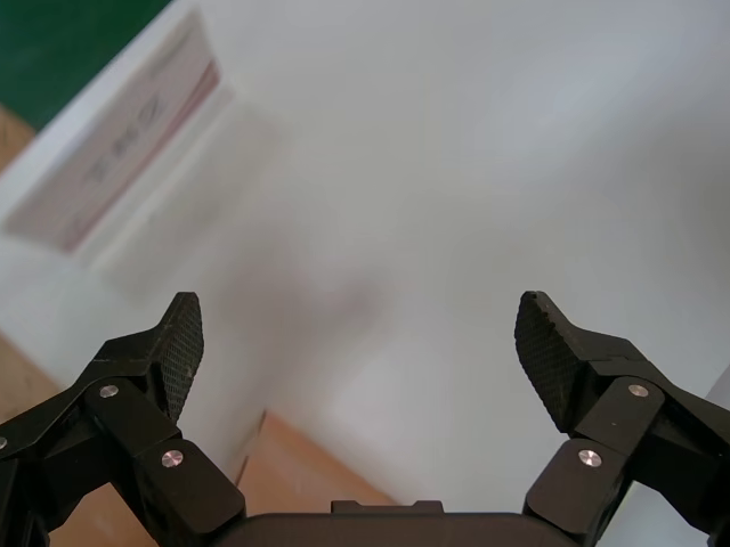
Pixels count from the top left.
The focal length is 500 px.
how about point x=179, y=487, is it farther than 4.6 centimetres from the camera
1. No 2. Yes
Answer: 2
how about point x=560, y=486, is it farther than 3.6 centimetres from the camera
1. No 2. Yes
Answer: 2
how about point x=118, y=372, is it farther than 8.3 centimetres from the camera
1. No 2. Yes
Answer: 2
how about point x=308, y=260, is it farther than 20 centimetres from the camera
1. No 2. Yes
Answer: 2
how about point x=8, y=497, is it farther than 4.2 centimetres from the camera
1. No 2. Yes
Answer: 2
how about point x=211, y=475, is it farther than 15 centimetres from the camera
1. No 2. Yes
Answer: 1
